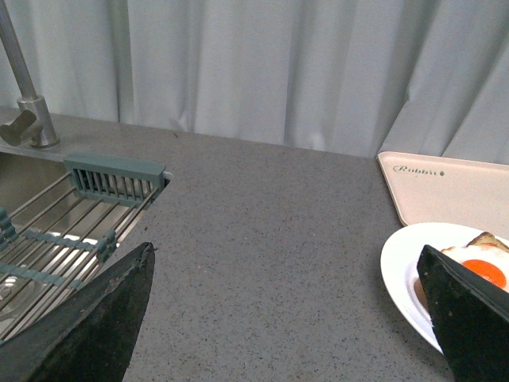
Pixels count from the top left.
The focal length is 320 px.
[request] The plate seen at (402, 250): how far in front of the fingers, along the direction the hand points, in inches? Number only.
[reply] 9.2
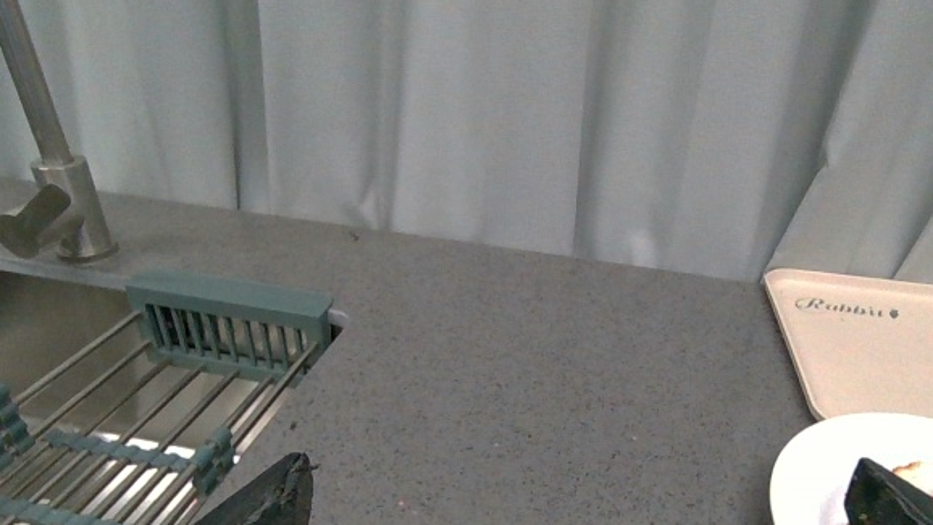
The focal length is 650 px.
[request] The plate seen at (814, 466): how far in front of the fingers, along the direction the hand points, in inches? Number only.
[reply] 9.2
